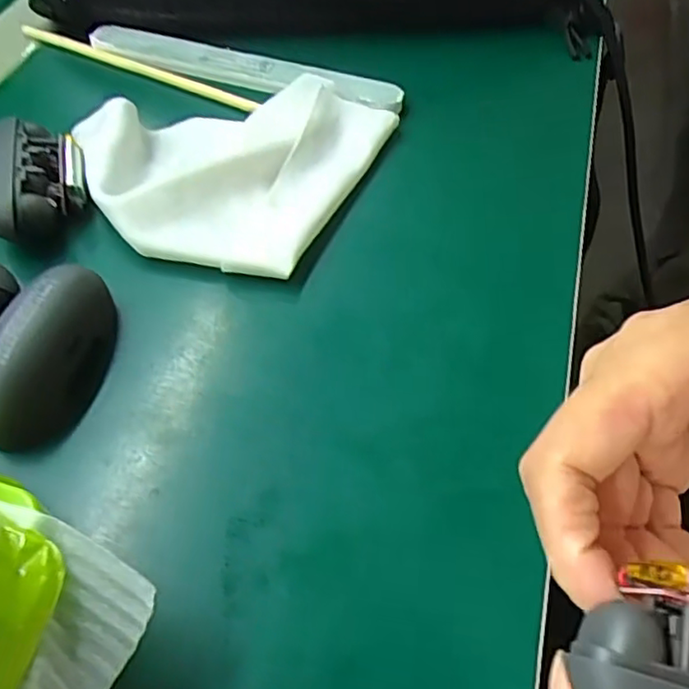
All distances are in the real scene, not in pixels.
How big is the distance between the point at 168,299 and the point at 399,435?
4.21 inches

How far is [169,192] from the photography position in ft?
0.87

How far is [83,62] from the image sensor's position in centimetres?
35.7

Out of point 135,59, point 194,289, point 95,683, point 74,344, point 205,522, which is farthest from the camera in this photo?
point 135,59

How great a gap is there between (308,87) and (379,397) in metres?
0.17

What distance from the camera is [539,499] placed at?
6.22 inches

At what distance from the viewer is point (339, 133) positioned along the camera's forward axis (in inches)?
11.88

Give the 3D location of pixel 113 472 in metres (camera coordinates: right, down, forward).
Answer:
(-0.074, 0.041, 0.210)

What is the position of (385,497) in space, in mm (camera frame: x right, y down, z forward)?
(13, 48, 206)

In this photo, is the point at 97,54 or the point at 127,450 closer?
the point at 127,450

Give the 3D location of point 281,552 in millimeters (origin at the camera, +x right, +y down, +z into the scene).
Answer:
(-19, 62, 195)

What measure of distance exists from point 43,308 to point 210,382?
0.06m

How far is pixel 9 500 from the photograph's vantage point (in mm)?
174

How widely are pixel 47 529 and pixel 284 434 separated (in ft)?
0.26

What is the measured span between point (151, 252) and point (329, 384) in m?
0.09

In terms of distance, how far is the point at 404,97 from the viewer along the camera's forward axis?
32.4cm

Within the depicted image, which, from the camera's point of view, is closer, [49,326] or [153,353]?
[49,326]

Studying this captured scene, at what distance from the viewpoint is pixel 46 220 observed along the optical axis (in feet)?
0.87

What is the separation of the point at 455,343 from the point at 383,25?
21.2 centimetres

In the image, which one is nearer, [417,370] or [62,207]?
[417,370]

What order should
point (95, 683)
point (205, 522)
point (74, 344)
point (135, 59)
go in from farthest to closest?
point (135, 59) → point (74, 344) → point (205, 522) → point (95, 683)

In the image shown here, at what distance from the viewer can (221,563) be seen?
0.630 ft

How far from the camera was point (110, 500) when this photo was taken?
0.670ft
